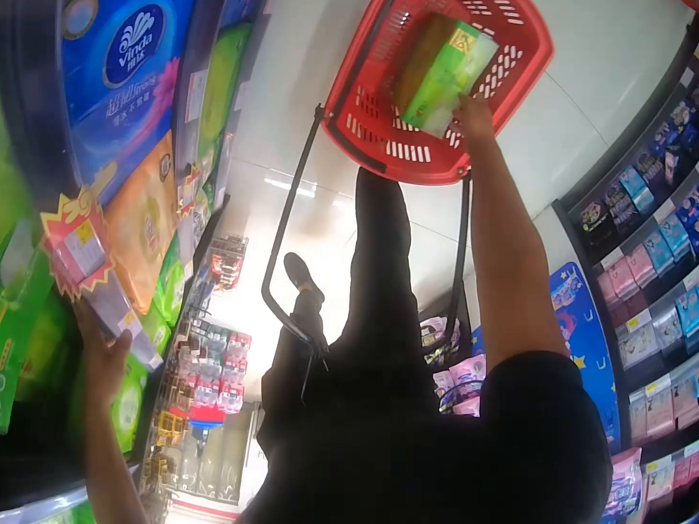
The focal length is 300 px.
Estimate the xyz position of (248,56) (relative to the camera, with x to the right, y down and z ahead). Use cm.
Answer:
(-24.1, -51.1, 57.1)

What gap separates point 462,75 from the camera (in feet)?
1.538

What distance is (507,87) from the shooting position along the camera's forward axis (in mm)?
431

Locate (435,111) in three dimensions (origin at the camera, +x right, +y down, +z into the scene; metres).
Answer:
(0.185, -0.311, 0.541)

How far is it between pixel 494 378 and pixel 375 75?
2.510ft

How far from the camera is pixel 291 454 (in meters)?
0.459

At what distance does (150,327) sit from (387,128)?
777 mm

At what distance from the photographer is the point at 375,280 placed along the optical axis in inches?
23.21

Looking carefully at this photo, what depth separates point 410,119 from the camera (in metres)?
0.562

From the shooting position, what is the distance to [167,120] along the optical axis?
37.0 centimetres

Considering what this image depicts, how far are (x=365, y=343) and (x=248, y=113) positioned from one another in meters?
0.813

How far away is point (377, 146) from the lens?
605 millimetres

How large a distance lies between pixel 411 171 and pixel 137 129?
0.511m

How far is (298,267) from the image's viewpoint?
123.3 centimetres

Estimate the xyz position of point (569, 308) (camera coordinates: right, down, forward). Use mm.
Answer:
(804, 171, 840)

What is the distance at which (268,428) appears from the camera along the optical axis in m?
0.521
